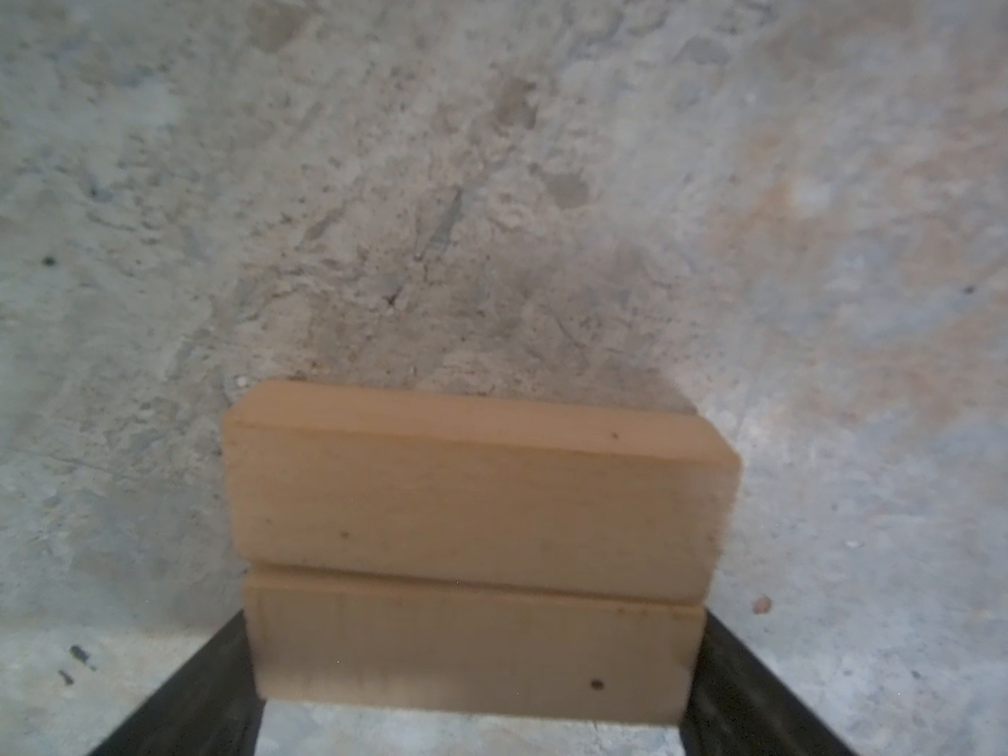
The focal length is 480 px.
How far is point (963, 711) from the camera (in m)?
0.096
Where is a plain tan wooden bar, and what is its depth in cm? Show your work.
Location: (363, 640)
Endpoints: (248, 631), (693, 662)
Span in the image = √((693 − 248)² + (662 − 631)²) = 446 px
True span ≈ 7.3 cm
Distance from the camera = focal length × true span / span in the image = 480 × 7.3 / 446 = 7.9 cm
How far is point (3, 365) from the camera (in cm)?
8.5
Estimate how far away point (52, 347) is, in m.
0.083
